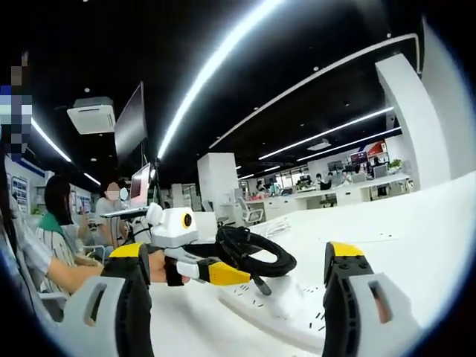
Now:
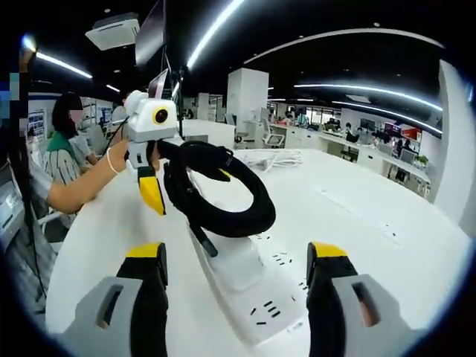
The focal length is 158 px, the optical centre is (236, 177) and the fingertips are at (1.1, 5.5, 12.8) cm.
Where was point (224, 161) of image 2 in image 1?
[246, 237]
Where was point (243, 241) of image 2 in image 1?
[284, 278]
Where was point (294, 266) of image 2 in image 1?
[320, 291]
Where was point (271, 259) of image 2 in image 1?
[303, 292]
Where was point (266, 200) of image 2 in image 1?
[286, 253]
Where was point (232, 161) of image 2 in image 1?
[251, 236]
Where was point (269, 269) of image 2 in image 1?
[305, 297]
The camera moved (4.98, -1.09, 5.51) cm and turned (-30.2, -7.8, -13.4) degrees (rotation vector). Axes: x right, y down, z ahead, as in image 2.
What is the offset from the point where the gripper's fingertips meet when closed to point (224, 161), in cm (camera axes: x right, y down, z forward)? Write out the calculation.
Match in image 1: (246, 237)
Lens distortion: small
Corrected for the turn = (246, 237) rotated by (30.2, 7.8, 13.4) degrees = (263, 155)
Shift in x = 263 - 224 = 39 px
Pixels from centre = 263 - 236 = 27 px
Depth = (focal length * move right - pixels from centre * move ahead) / shift = (158 * 4.98 - 27 * 5.51) / 39 = (786.84 - 148.77) / 39 = 638.07 / 39 = 16.4 cm
Right of the camera = (x - centre x) * depth / focal length = (224 - 236) * 16.4 / 158 = -1.2 cm
Down from the camera = (y - centre y) * depth / focal length = (161 - 177) * 16.4 / 158 = -1.7 cm
Offset = (right, down, depth) - fingertips = (-1.2, -1.7, 16.4) - (1.1, 5.5, 12.8) = (-2.3, -7.2, 3.6) cm
Between the fingers? no
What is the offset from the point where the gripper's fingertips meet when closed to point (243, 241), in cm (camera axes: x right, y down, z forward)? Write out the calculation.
Match in image 1: (284, 278)
Lens distortion: too large to triangulate
Depth ~ 10.9 cm
Right of the camera ~ 0.5 cm
Down from the camera ~ 4.6 cm
Offset = (right, down, depth) - fingertips = (0.5, 4.6, 10.9) - (1.1, 5.5, 12.8) = (-0.6, -0.9, -1.9) cm
Between the fingers? yes
